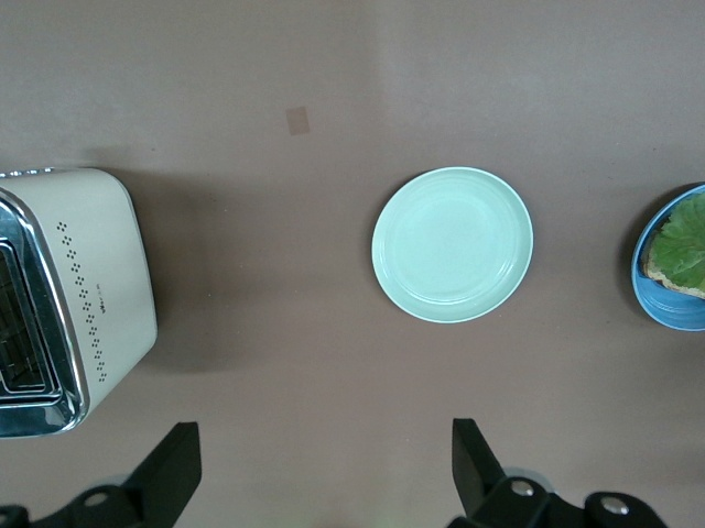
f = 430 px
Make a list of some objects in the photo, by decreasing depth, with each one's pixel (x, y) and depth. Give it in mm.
1. blue bowl: [675, 310], 568 mm
2. mint green plate: [451, 245], 542 mm
3. green lettuce leaf: [678, 249], 527 mm
4. white toaster: [77, 314], 397 mm

